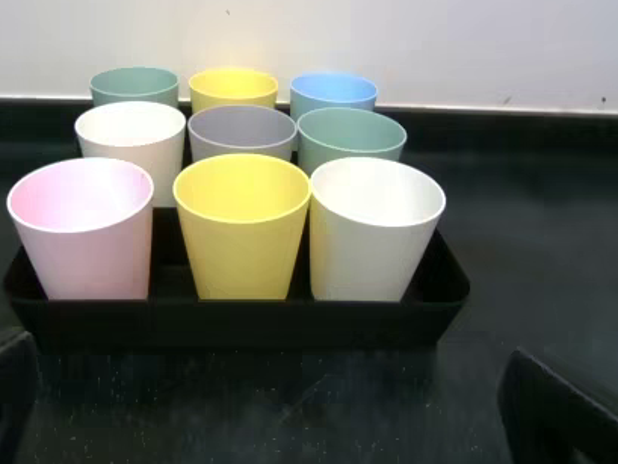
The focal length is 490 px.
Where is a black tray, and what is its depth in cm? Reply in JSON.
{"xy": [171, 321], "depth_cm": 27.4}
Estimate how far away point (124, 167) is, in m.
0.29
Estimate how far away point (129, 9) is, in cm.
45.5
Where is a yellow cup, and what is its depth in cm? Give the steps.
Location: (242, 192)
Edges: (242, 154), (242, 298)
Span in the image = 298 − 154 = 144 px
Physical span ≈ 8.7 cm
Distance = focal length × physical span ÷ span in the image = 490 × 8.7 ÷ 144 = 29.6 cm
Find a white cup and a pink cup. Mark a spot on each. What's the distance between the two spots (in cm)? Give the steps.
White cup: pixel (380, 200), depth ≈ 30.9 cm
Pink cup: pixel (77, 203), depth ≈ 29.6 cm
Gap across the image ≈ 18.6 cm
Depth gap = 30.9 − 29.6 = 1.3 cm
Total distance = √(gap across the image² + depth gap²) = √(18.6² + 1.3²) = 18.6 cm
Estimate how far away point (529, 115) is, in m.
0.50
